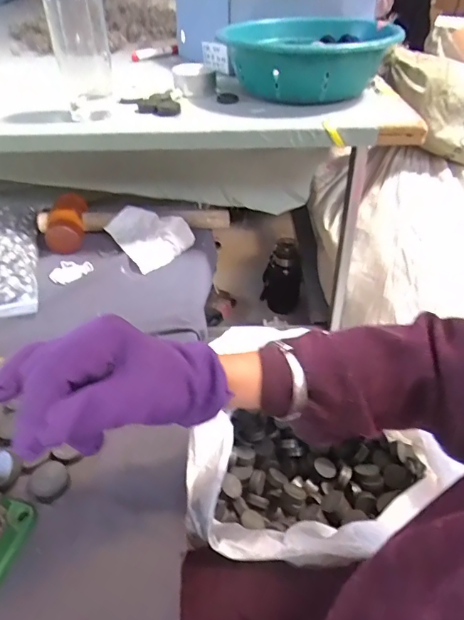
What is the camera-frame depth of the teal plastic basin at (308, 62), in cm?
67.5
